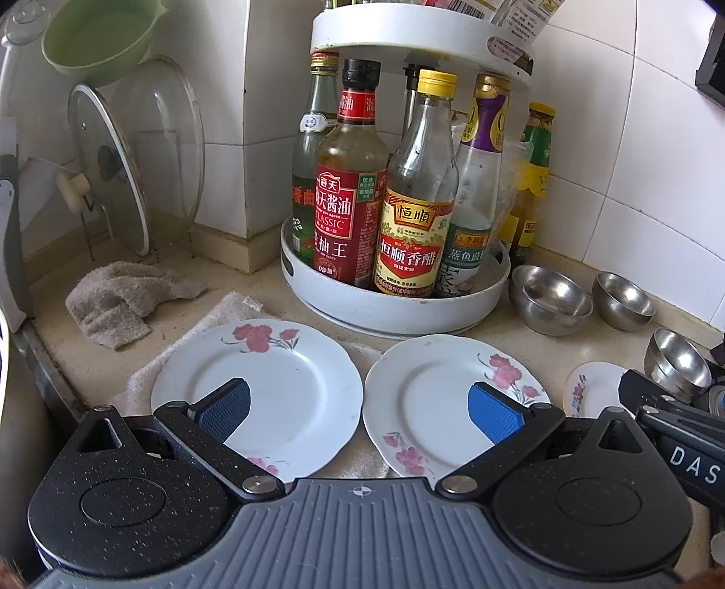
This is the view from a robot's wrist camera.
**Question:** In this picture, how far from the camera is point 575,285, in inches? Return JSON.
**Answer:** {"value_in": 15.6}

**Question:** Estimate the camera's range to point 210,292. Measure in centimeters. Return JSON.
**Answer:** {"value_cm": 39.6}

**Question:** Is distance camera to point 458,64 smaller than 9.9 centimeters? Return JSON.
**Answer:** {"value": false}

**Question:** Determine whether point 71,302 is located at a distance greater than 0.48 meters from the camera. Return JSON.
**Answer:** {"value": false}

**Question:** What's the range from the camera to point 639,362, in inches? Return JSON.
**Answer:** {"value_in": 13.9}

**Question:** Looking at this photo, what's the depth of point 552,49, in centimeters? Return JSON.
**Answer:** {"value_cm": 33.6}

